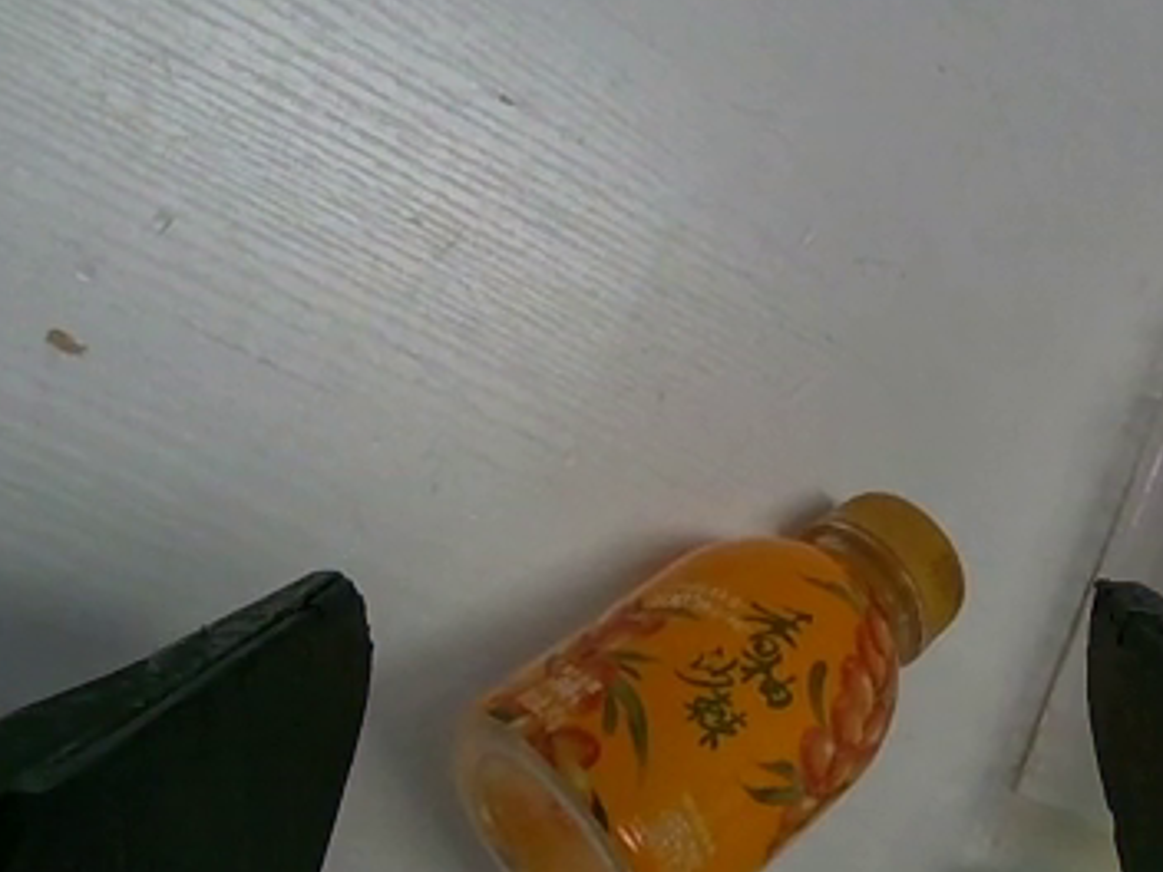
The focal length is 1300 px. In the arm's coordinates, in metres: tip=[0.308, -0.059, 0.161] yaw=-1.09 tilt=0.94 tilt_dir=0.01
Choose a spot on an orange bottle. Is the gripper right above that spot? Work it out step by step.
Orange bottle: pixel (636, 777)
Where the gripper would land: (385, 490)
Offset right in the picture ~ 0.027 m
Offset up in the picture ~ -0.048 m
Picture right, in the arm's axes = (cos(yaw), sin(yaw)) = (cos(-1.09), sin(-1.09)) = (0.462, -0.887)
Picture up, in the arm's axes = (-sin(yaw), cos(yaw)) = (0.887, 0.462)
Move = offset right * picture right + offset up * picture up = 0.027 * (0.462, -0.887) + (-0.048) * (0.887, 0.462) = (-0.030, -0.046) m
Goal = tip + move = (0.308, -0.059) + (-0.030, -0.046) = (0.278, -0.105) m
Length of the move = sqrt((-0.030)**2 + (-0.046)**2) = 0.055 m
Lined up (within 0.02 m)? 0.055 >= 0.02, so no
